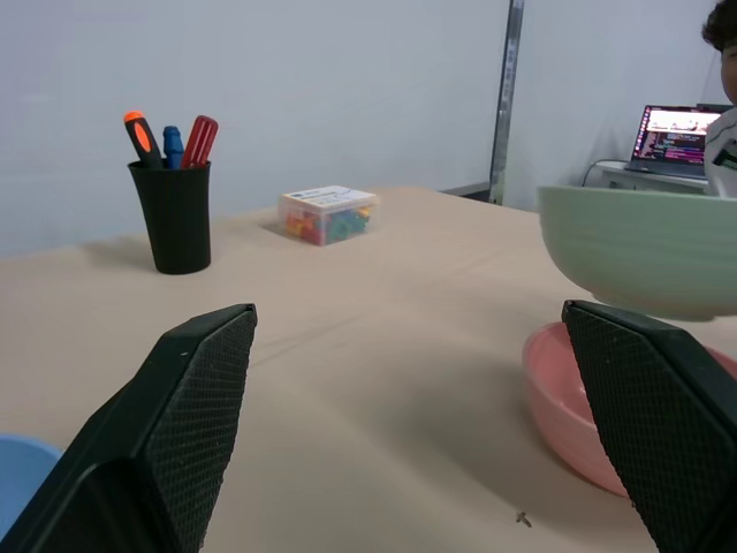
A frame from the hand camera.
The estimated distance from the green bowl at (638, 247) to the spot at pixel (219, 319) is 0.206 m.
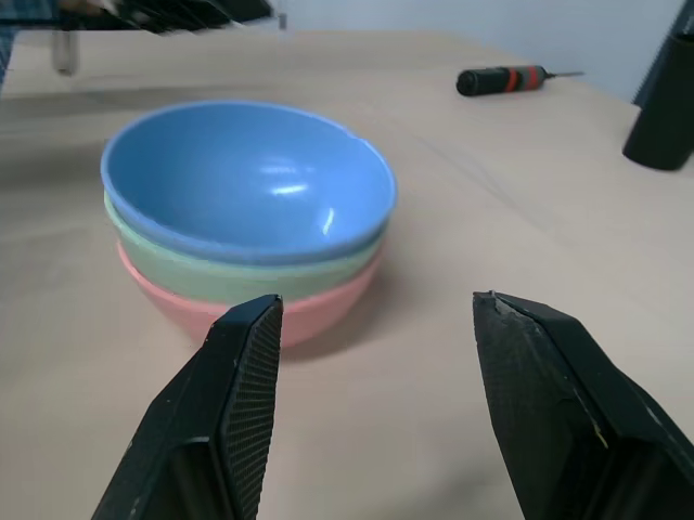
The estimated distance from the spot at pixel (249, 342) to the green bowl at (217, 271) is 0.092 m.
